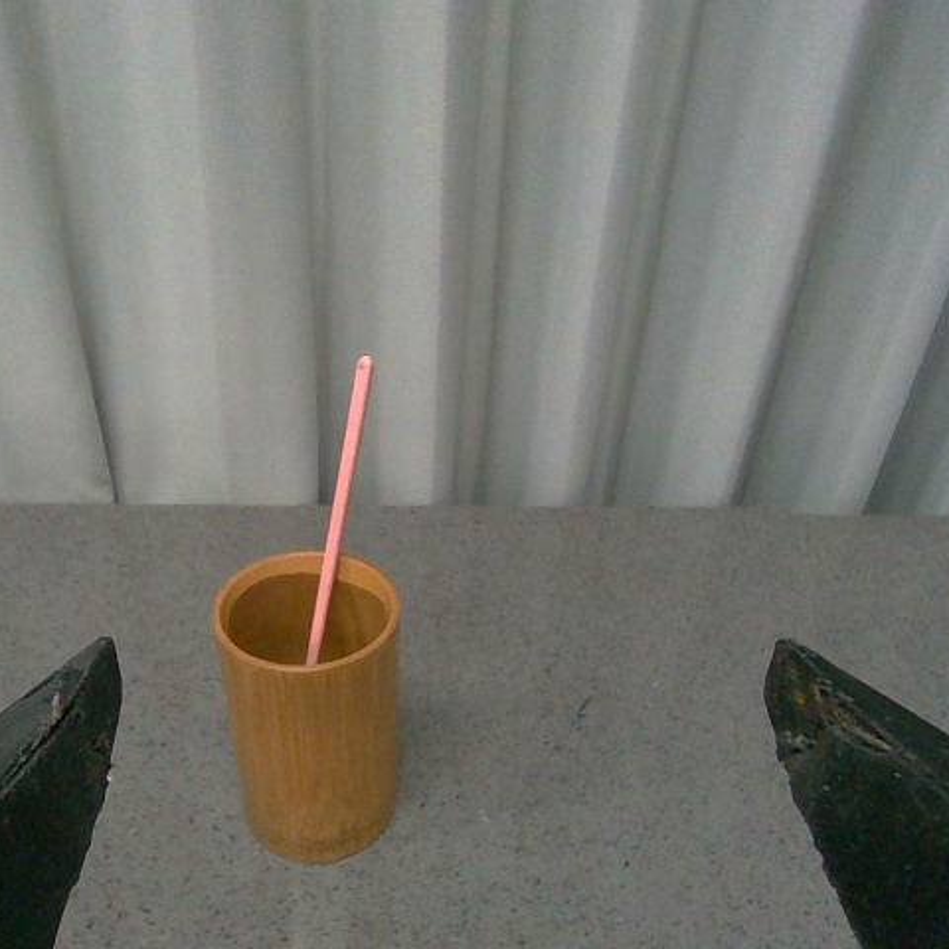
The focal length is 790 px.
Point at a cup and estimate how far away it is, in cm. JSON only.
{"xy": [313, 726], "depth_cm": 32.9}
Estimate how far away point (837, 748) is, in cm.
8.6
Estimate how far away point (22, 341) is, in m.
0.58
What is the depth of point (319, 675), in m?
0.32
